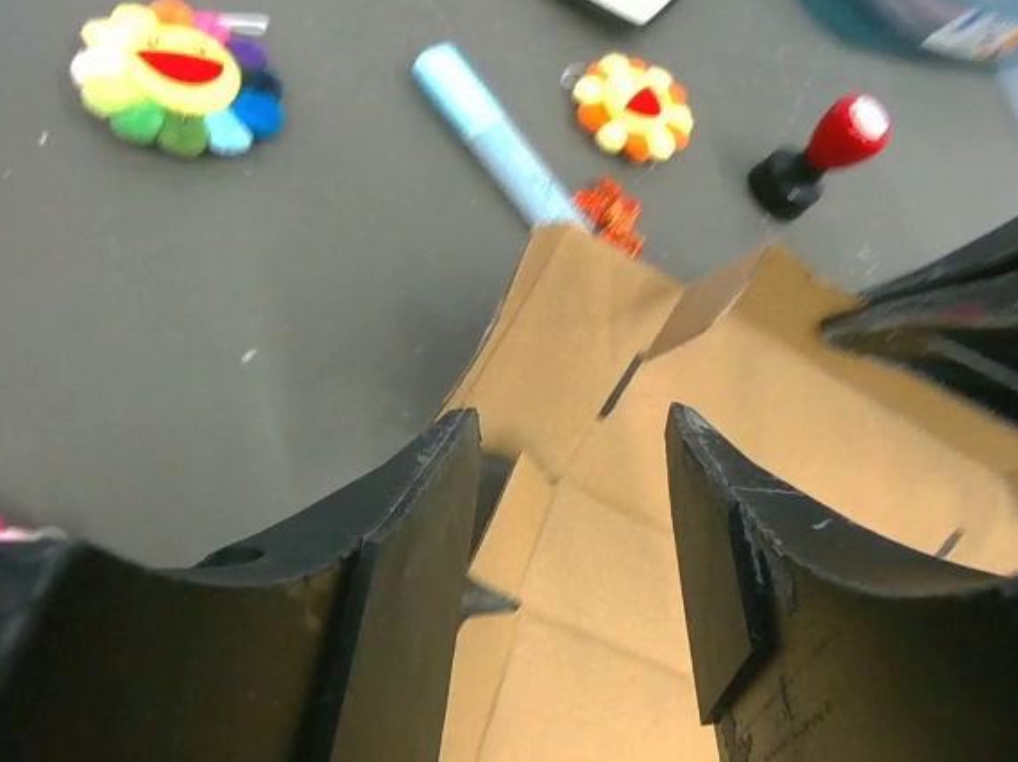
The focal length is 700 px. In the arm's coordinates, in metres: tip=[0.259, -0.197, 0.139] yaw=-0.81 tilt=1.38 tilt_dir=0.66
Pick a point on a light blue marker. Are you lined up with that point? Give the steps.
Light blue marker: pixel (451, 83)
Where the gripper would land if it went straight down: (413, 536)
Offset right in the image ≈ -0.009 m (measured in the arm's xy plane; from this camera angle, the point appears right of the landing spot)
Offset up in the image ≈ 0.201 m
Image right, in the arm's axes = (cos(yaw), sin(yaw)) = (cos(-0.81), sin(-0.81)) = (0.689, -0.724)
Image up, in the arm's axes = (-sin(yaw), cos(yaw)) = (0.724, 0.689)
Move = offset right * image right + offset up * image up = -0.009 * (0.689, -0.724) + 0.201 * (0.724, 0.689) = (0.139, 0.145) m
Goal = tip + move = (0.259, -0.197) + (0.139, 0.145) = (0.398, -0.052) m
Length of the move = sqrt(0.139^2 + 0.145^2) = 0.201 m
Lined up (within 0.02 m)? 0.201 >= 0.02, so no
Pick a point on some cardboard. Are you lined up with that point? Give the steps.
Cardboard: pixel (582, 677)
Where the gripper would land if it went straight down: (413, 536)
Offset right in the image ≈ 0.068 m
Offset up in the image ≈ -0.045 m
Image right, in the arm's axes = (cos(yaw), sin(yaw)) = (cos(-0.81), sin(-0.81)) = (0.689, -0.724)
Image up, in the arm's axes = (-sin(yaw), cos(yaw)) = (0.724, 0.689)
Move = offset right * image right + offset up * image up = 0.068 * (0.689, -0.724) + (-0.045) * (0.724, 0.689) = (0.014, -0.080) m
Goal = tip + move = (0.259, -0.197) + (0.014, -0.080) = (0.273, -0.277) m
Length of the move = sqrt(0.014^2 + (-0.080)^2) = 0.081 m
Lined up (within 0.02 m)? 0.081 >= 0.02, so no
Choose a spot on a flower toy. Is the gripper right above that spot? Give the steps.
Flower toy: pixel (165, 68)
Where the gripper would land if it went straight down: (413, 536)
Offset right in the image ≈ -0.118 m
Offset up in the image ≈ 0.153 m
Image right, in the arm's axes = (cos(yaw), sin(yaw)) = (cos(-0.81), sin(-0.81)) = (0.689, -0.724)
Image up, in the arm's axes = (-sin(yaw), cos(yaw)) = (0.724, 0.689)
Move = offset right * image right + offset up * image up = -0.118 * (0.689, -0.724) + 0.153 * (0.724, 0.689) = (0.029, 0.191) m
Goal = tip + move = (0.259, -0.197) + (0.029, 0.191) = (0.288, -0.006) m
Length of the move = sqrt(0.029^2 + 0.191^2) = 0.193 m
Lined up (within 0.02 m)? 0.193 >= 0.02, so no
